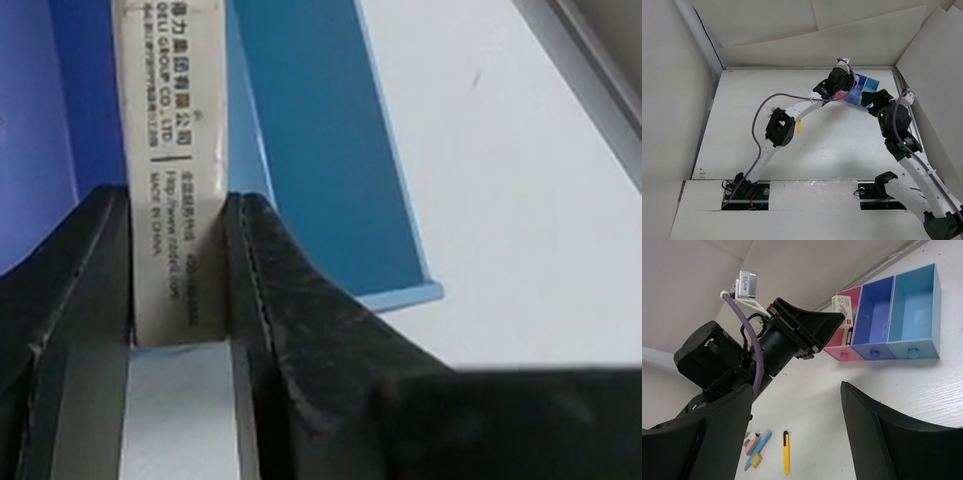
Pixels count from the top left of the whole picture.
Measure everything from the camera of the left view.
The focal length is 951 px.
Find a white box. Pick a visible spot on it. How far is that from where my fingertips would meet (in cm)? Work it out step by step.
Where the fingertips would meet: at (178, 208), depth ≈ 14.9 cm
White box: at (176, 116), depth ≈ 13.9 cm
Forward = object depth - fingertip depth = 13.9 - 14.9 = -1.0 cm
Right of the fingertips ≈ 0.0 cm
Down from the fingertips ≈ -1.5 cm
Total distance = √(forward² + right² + down²) = √((-1.0)² + 0.0² + (-1.5)²) = 1.8 cm
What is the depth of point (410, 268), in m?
0.281
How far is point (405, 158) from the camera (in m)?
0.383
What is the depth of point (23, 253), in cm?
29.3
